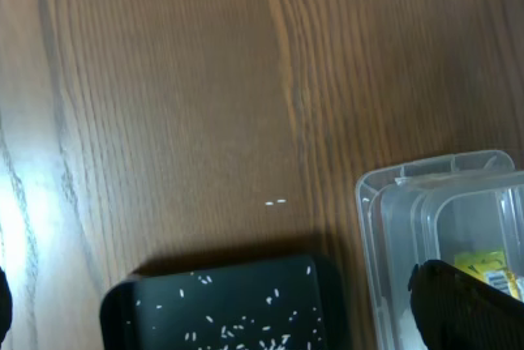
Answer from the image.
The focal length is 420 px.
[INFO] Image up/down needed from the gripper axis for the black tray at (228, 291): Down
[INFO] the black tray offset from the fingertips along pointing direction: 19.4 cm
[INFO] required lateral move for the black tray: Right
